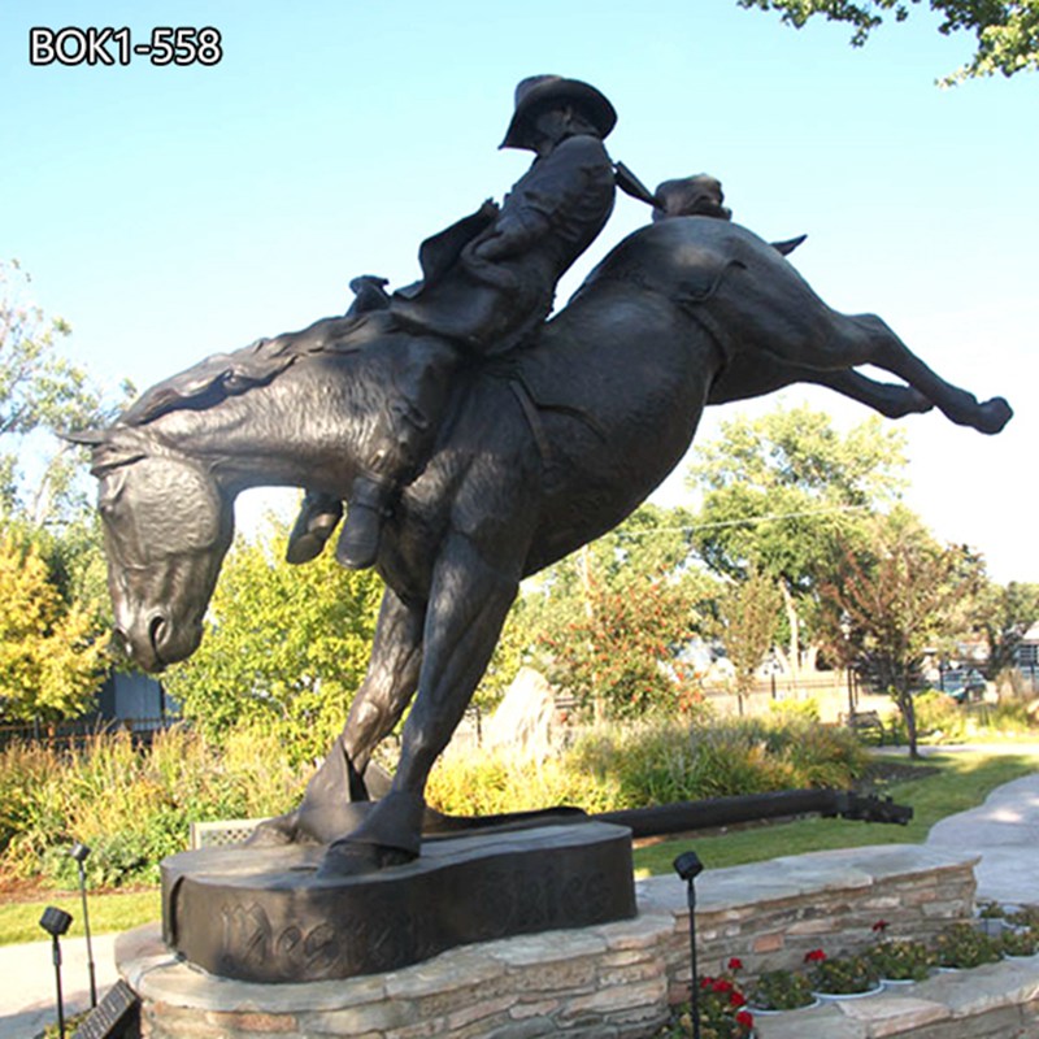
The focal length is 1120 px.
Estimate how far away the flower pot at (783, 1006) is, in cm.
435.2
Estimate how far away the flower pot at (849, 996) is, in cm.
444.5
